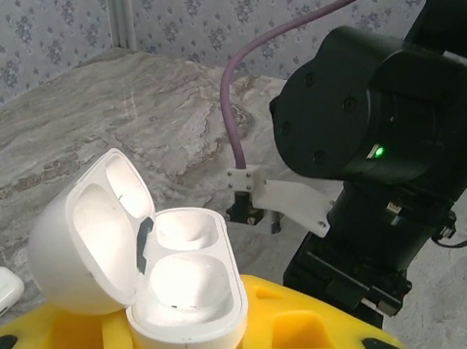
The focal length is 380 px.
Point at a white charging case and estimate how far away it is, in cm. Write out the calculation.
Pixel: (105, 255)
Edges: (62, 193), (236, 347)
Size in the image = √((236 - 62)² + (347 - 193)²) = 232 px
Real size ≈ 3.8 cm
Depth = focal length · real size / size in the image = 380 · 3.8 / 232 = 6.2 cm
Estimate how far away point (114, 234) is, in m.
0.07
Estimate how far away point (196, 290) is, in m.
0.07
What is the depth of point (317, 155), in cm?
17.6
